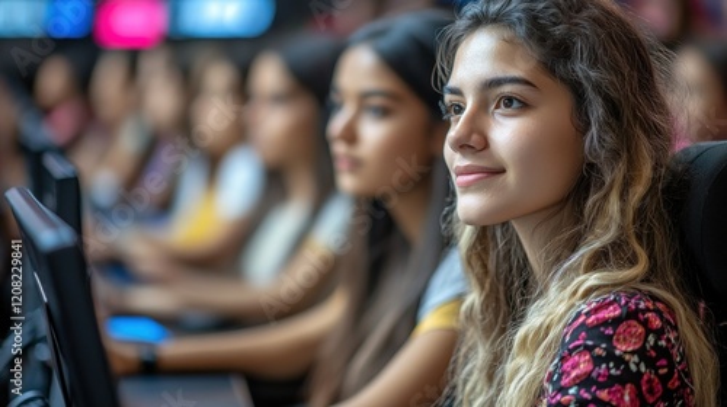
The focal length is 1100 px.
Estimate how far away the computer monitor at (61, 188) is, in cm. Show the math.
Edge pixels: (44, 152), (80, 235)
True span ~ 12.3 cm
Apparent span = sqrt((80 - 44)**2 + (235 - 152)**2) = 90 px
Depth = focal length * true span / apparent span = 1100 * 12.3 / 90 = 150.3 cm
